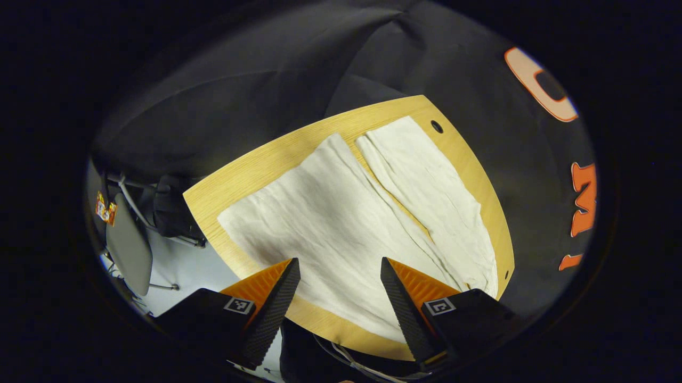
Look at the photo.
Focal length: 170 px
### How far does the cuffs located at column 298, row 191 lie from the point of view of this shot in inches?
9.4 inches

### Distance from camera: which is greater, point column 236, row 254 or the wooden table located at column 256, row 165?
the wooden table located at column 256, row 165

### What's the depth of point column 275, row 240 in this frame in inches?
8.1 inches

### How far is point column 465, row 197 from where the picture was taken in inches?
14.6 inches

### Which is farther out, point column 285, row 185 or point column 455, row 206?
point column 455, row 206

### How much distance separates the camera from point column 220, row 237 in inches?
7.2 inches

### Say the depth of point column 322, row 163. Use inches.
10.4 inches

